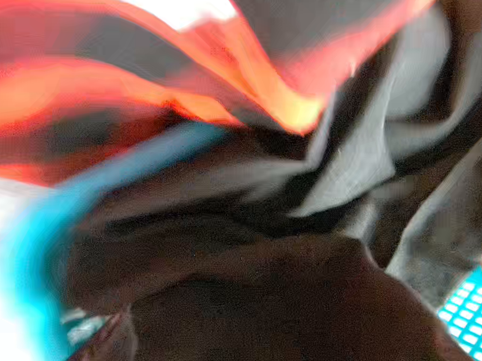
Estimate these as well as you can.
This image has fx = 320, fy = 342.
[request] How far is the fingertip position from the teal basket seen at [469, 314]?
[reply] 10.9 inches
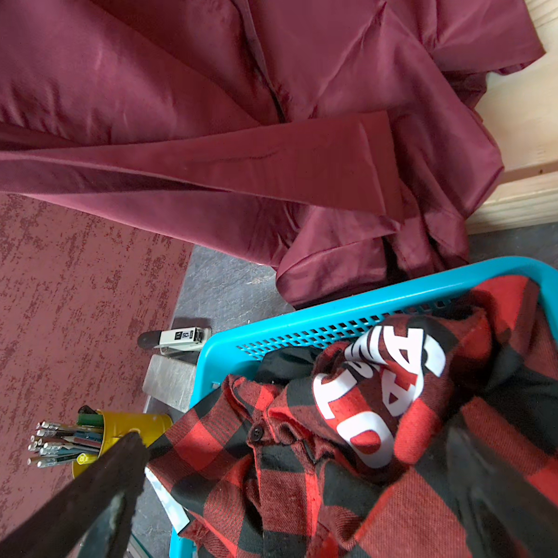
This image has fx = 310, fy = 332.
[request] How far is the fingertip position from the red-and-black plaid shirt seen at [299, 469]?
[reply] 7.4 inches
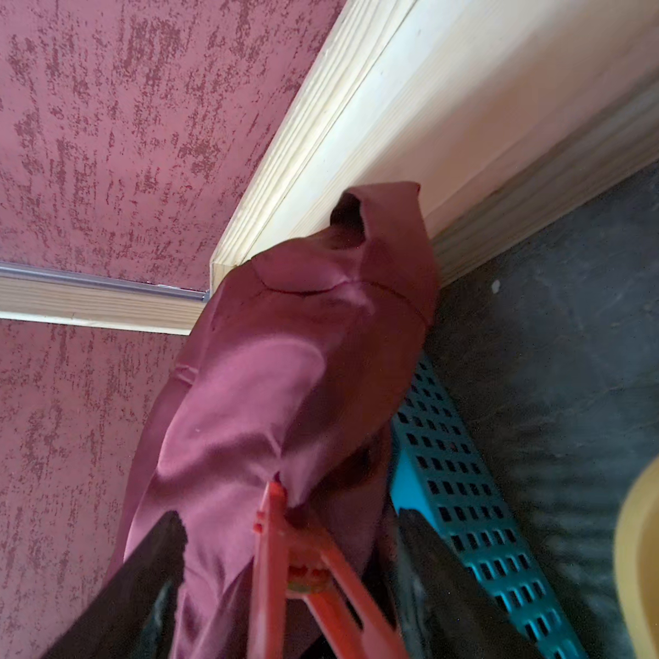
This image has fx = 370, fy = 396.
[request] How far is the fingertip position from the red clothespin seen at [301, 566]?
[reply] 0.6 inches
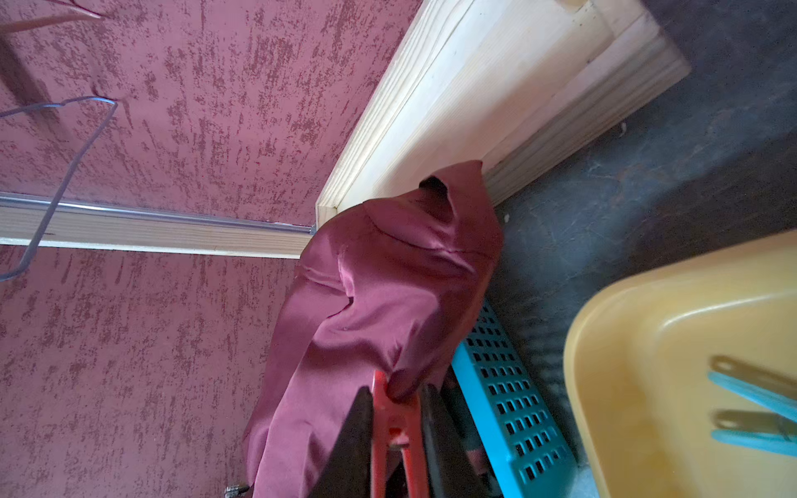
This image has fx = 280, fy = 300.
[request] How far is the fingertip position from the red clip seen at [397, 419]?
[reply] 0.5 inches
